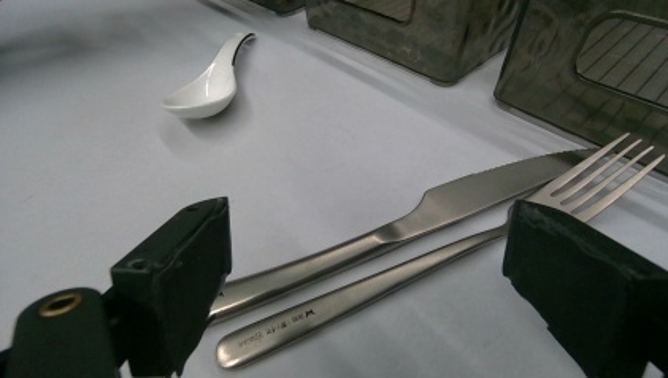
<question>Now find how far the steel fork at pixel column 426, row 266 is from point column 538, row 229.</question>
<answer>6.8 cm</answer>
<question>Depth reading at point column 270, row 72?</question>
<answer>25.6 cm</answer>
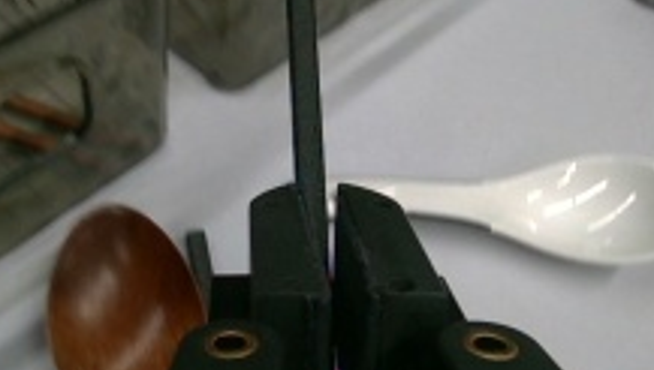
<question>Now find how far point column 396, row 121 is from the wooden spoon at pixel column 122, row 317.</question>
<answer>12.8 cm</answer>
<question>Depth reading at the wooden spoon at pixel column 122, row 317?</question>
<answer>17.3 cm</answer>
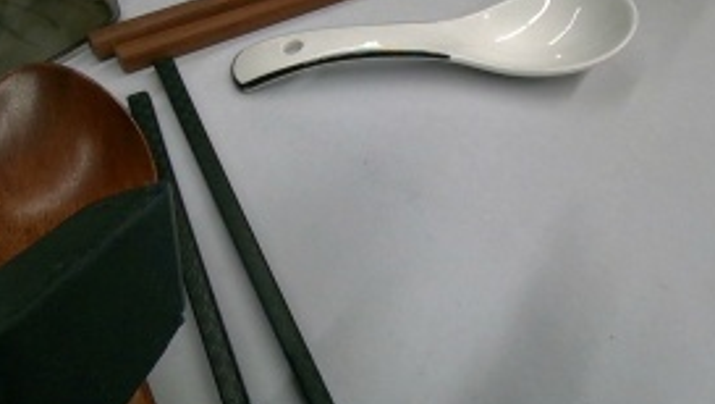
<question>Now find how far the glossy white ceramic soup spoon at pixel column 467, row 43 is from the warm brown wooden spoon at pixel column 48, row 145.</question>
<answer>12.6 cm</answer>
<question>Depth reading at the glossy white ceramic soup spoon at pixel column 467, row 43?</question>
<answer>18.6 cm</answer>
